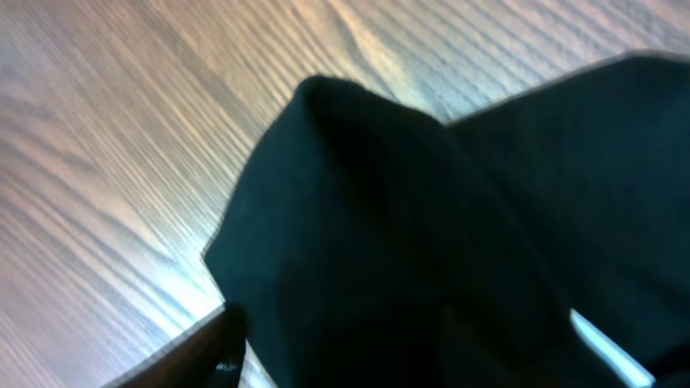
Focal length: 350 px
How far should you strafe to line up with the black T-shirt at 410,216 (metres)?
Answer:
right 0.032
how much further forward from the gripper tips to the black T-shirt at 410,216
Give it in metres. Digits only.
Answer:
0.075
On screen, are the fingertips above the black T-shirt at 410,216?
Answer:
no
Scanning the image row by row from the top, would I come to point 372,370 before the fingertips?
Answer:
no
